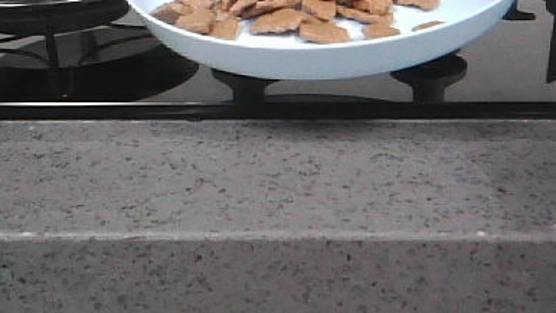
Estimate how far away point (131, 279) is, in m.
0.240
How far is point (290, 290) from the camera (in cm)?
24.1
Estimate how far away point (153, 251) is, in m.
0.236
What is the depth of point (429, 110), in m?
0.310
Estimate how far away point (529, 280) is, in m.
0.237
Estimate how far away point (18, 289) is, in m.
0.243
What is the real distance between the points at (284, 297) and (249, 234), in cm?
2.7
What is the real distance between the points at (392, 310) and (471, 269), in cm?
3.1
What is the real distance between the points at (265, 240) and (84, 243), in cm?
6.0
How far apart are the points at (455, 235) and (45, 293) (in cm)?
14.1
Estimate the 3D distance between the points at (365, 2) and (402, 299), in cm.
12.3
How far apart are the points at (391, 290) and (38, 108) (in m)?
0.178
